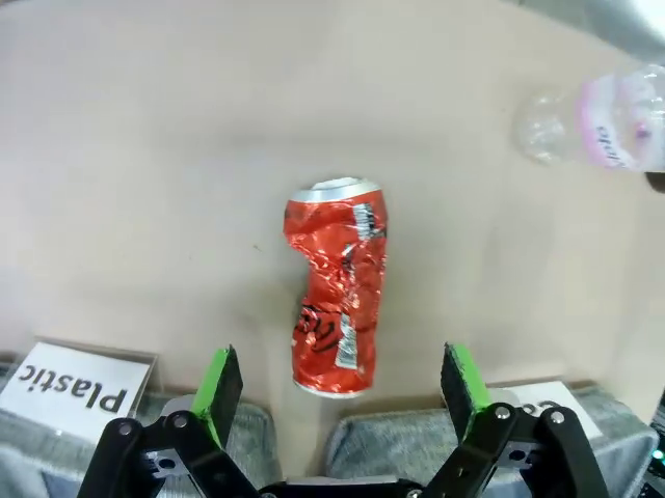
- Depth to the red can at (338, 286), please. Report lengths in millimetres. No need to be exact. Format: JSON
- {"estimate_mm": 209}
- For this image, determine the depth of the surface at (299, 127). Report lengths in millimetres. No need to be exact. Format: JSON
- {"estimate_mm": 230}
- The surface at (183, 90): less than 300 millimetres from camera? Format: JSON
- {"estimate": true}
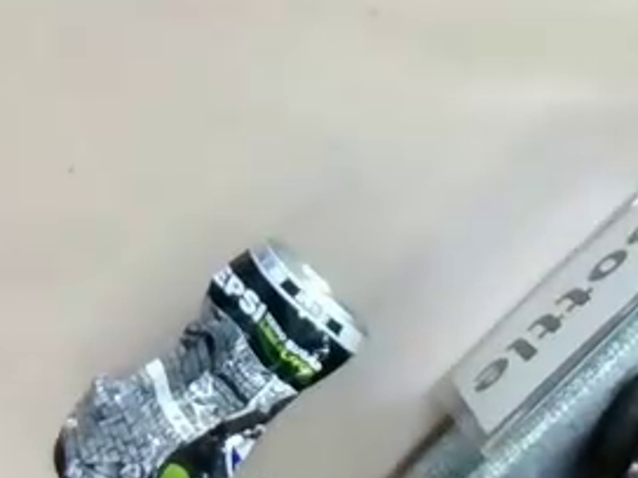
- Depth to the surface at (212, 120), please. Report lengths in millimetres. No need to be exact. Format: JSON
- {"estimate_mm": 360}
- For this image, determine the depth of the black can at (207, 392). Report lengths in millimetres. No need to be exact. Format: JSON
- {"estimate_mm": 307}
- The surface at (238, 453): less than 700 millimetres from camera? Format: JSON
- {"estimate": true}
